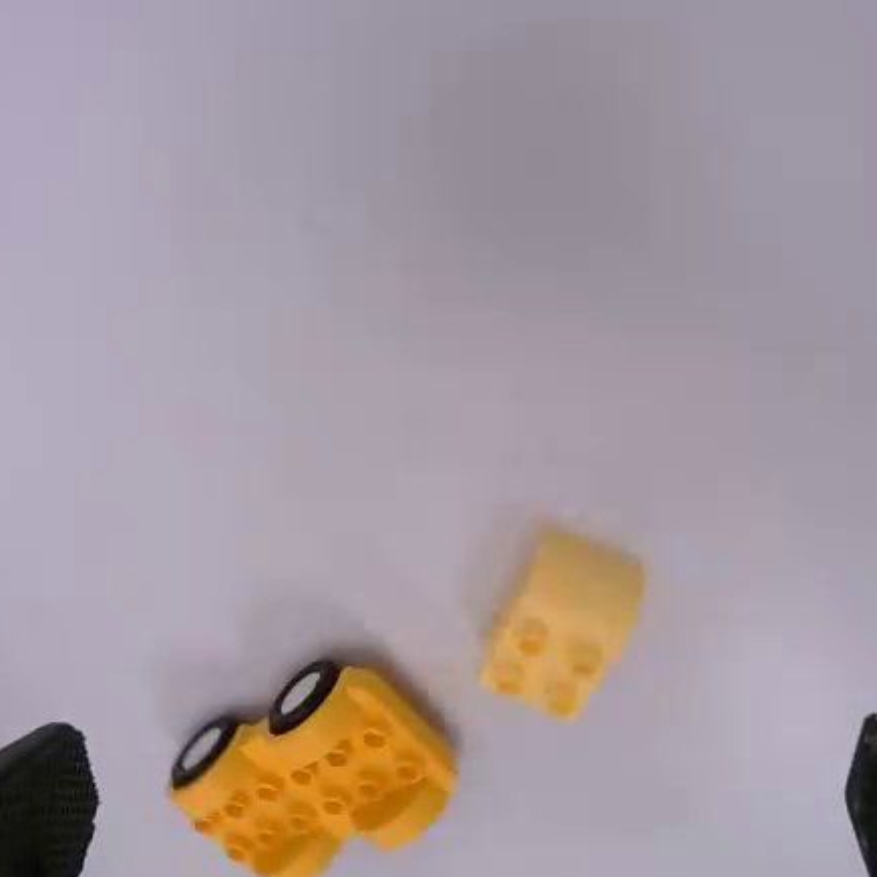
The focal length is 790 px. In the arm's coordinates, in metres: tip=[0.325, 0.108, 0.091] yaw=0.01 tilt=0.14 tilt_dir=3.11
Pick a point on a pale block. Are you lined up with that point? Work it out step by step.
Pale block: pixel (568, 626)
Going straight down, the gripper lands at: (537, 396)
Offset right in the image ≈ 0.010 m
Offset up in the image ≈ -0.061 m
Image right, in the arm's axes = (cos(yaw), sin(yaw)) = (cos(0.01), sin(0.01)) = (1.000, 0.010)
Image up, in the arm's axes = (-sin(yaw), cos(yaw)) = (-0.010, 1.000)
Move = offset right × image right + offset up × image up = 0.010 × (1.000, 0.010) + (-0.061) × (-0.010, 1.000) = (0.011, -0.061) m
Target = tip + move = (0.325, 0.108) + (0.011, -0.061) = (0.336, 0.047) m
Distance to move = √(0.011² + (-0.061)²) = 0.062 m
Lined up (within 0.02 m)? 0.062 ≥ 0.02, so no
